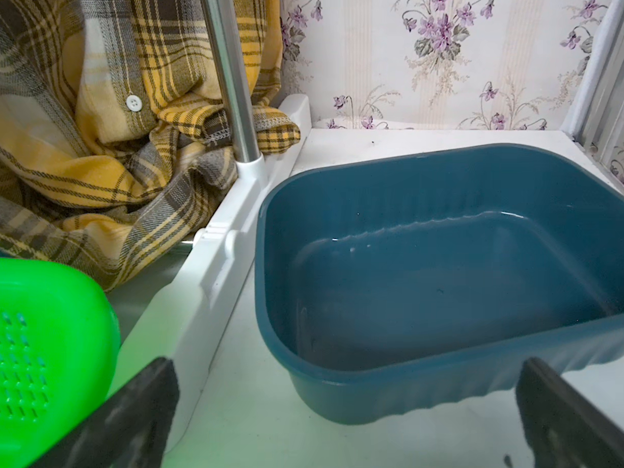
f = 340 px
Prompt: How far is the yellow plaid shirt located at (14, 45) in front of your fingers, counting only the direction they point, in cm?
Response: 16.4 centimeters along the approach axis.

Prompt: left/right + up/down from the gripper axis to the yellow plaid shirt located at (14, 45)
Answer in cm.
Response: You'd move 20.8 centimeters to the left and 6.4 centimeters up.

